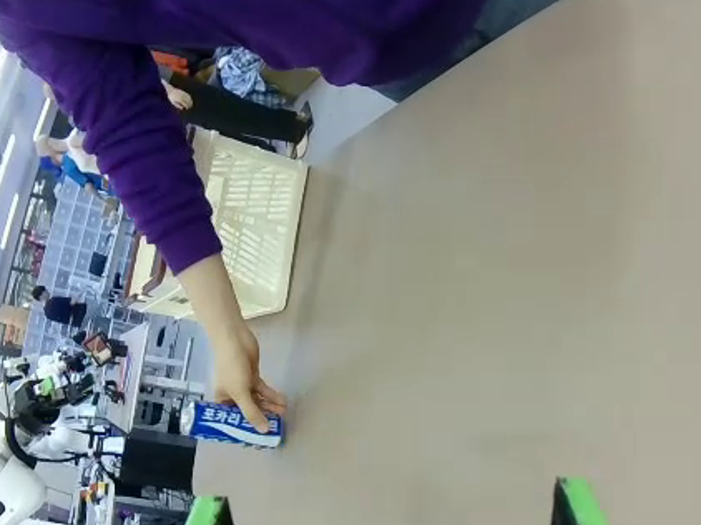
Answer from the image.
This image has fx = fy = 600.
Between the can at (238,426) and pixel (553,226), the one that lies farther from the camera is the can at (238,426).
Relative to the camera, pixel (110,47) sits at a depth of 67 cm.
A straight line from the can at (238,426) to pixel (527,235) would be 51 cm long.
